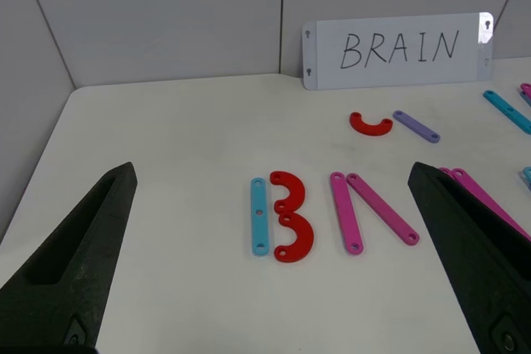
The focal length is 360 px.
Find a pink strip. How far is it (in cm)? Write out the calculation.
Pixel: (382, 208)
Edge pixels: (347, 174), (416, 243)
Size in pixels = √((416 − 347)² + (243 − 174)²) = 98 px
Actual size ≈ 12.4 cm
Distance = focal length × actual size / size in pixels = 360 × 12.4 / 98 = 45.6 cm
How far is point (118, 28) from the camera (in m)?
0.600
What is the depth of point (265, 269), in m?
0.401
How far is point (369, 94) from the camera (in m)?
0.607
